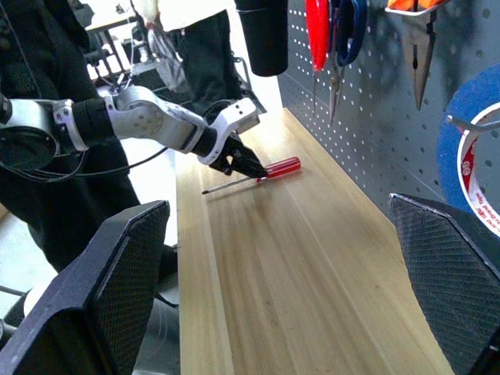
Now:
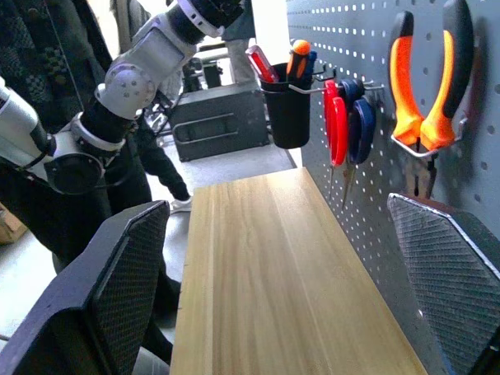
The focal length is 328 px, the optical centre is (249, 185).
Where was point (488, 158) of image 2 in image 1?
[490, 3]
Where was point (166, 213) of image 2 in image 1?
on the gripper
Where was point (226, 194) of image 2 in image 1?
hidden
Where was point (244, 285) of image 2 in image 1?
[241, 219]
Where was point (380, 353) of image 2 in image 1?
[383, 255]
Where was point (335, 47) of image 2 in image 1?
out of view
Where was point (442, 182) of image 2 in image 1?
[440, 55]
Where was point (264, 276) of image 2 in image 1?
[260, 208]
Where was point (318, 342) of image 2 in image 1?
[322, 255]
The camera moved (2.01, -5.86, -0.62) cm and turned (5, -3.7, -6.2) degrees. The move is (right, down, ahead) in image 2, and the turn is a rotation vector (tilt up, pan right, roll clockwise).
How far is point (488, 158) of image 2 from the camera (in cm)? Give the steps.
Same point in image 1: (490, 3)
Lens distortion: small
With the camera's turn undone = (490, 3) rotated by (-5, 3.7, 6.2) degrees = (531, 58)
Shift in y = 58 − 158 = -100 px
Pixels from centre = 58 − 185 = -127 px
Depth = (focal length × move down − pixels from centre × move ahead) / shift = (328 × (-5.86) − (-127) × (-0.62)) / (-100) = (-1922.08 − 78.74) / (-100) = -2000.82 / (-100) = 20.0 cm
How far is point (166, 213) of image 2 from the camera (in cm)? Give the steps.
Same point in image 1: it moves with the camera, so can't triangulate
Depth by eye ≈ 10.3 cm
